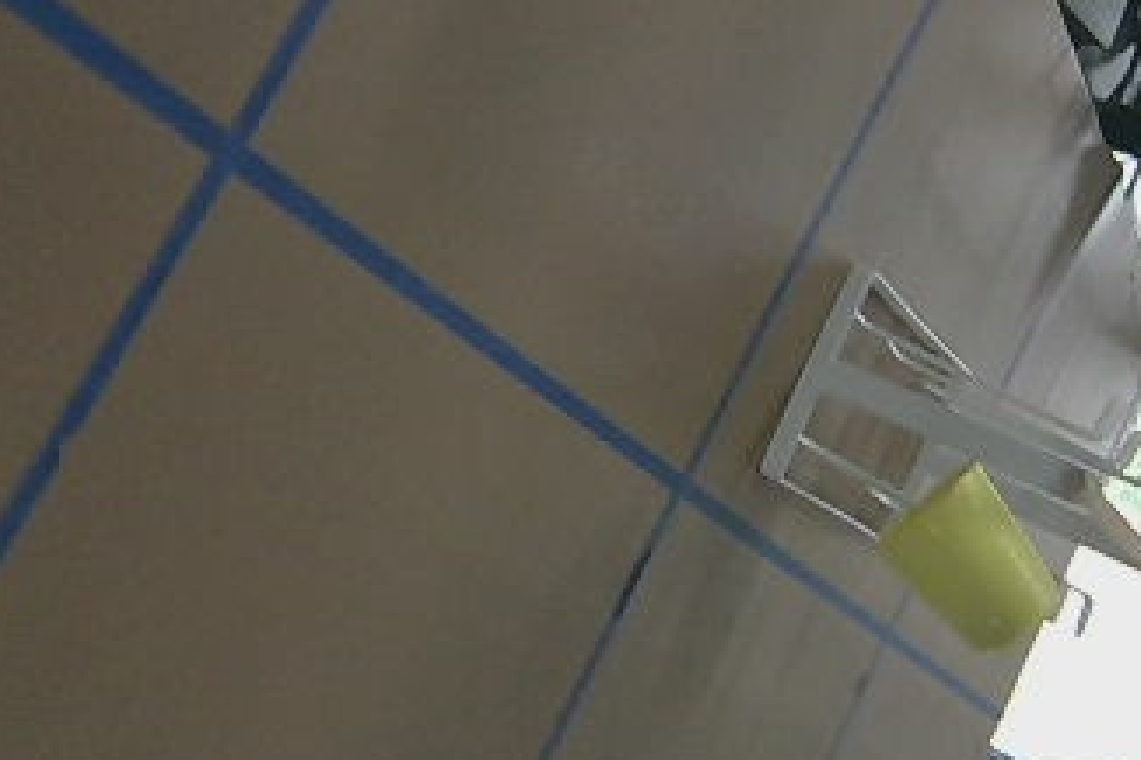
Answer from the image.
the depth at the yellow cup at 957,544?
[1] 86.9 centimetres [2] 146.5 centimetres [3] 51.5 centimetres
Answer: 1
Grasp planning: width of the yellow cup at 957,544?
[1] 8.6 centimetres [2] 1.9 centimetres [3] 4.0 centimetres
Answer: 1
